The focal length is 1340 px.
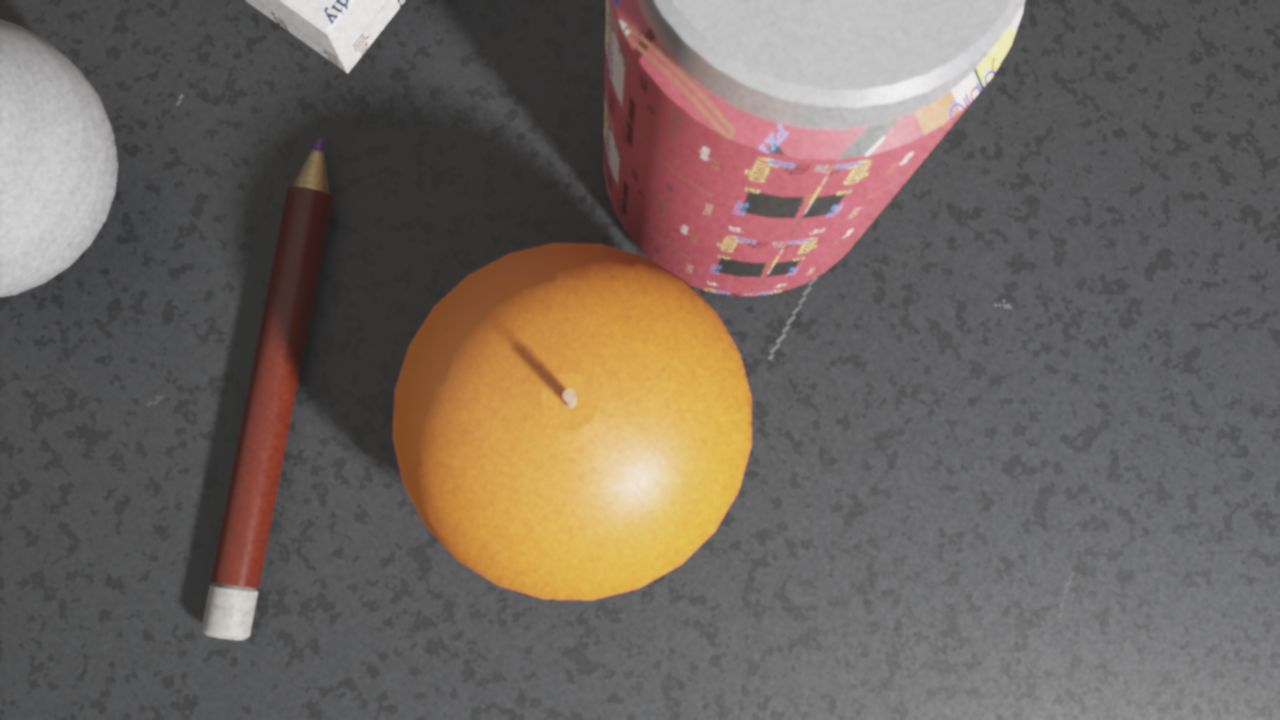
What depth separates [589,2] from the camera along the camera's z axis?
0.357 m

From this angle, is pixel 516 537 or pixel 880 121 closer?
pixel 880 121

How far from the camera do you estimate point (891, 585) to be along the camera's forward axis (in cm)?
33.8

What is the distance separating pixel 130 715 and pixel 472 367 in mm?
136

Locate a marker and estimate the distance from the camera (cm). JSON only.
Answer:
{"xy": [269, 403], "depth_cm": 32.8}

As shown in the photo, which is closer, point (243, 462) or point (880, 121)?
point (880, 121)

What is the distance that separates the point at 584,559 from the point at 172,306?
139mm

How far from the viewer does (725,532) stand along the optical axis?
1.110ft

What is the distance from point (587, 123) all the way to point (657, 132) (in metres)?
0.110

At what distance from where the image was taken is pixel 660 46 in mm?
222

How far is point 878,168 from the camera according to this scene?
0.236 meters

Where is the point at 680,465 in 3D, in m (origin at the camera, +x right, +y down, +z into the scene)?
(0.008, 0.022, 0.273)

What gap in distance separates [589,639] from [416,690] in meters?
0.044

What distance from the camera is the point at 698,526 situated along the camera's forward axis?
284 millimetres

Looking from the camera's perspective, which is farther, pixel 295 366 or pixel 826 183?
pixel 295 366

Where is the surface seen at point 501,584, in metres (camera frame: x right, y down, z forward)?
(-0.030, 0.049, 0.291)

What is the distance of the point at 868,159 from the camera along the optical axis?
0.226 m

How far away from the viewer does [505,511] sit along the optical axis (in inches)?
10.64
